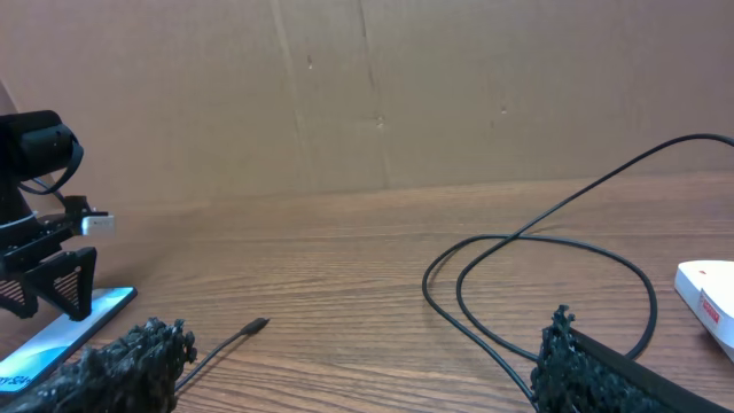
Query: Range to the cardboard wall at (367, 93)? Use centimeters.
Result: around 59.6 centimeters
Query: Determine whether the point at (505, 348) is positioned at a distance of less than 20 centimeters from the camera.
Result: no
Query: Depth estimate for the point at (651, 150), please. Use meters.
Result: around 0.515 meters
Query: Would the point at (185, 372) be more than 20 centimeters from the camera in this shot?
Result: yes
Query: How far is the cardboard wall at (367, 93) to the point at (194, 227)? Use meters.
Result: around 0.381 meters
